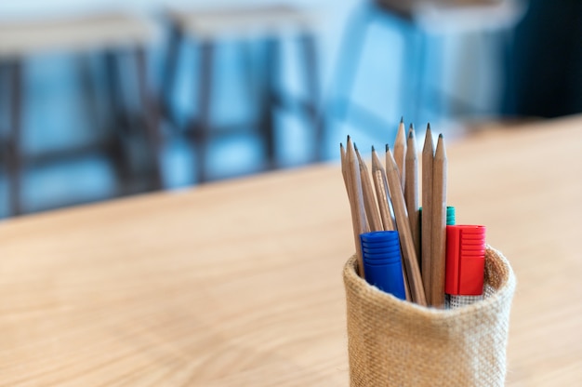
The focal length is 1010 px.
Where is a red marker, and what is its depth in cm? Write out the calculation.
Location: (465, 264)
Edges: (462, 305), (467, 225)
Apparent size = sqrt((467 - 462)^2 + (305 - 225)^2) = 80 px
Real size ≈ 4.2 cm
Depth = focal length * real size / apparent size = 1010 * 4.2 / 80 = 53.0 cm
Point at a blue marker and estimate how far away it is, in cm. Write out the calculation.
Location: (383, 261)
Edges: (374, 232), (394, 296)
Apparent size = sqrt((394 - 374)^2 + (296 - 232)^2) = 67 px
Real size ≈ 3.4 cm
Depth = focal length * real size / apparent size = 1010 * 3.4 / 67 = 51.3 cm
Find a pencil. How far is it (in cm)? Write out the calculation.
Location: (426, 209)
Edges: (428, 299), (429, 124)
Apparent size = sqrt((429 - 428)^2 + (299 - 124)^2) = 175 px
Real size ≈ 9.1 cm
Depth = focal length * real size / apparent size = 1010 * 9.1 / 175 = 52.5 cm
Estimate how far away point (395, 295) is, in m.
0.52
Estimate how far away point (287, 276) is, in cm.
65.9
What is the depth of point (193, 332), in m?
0.62
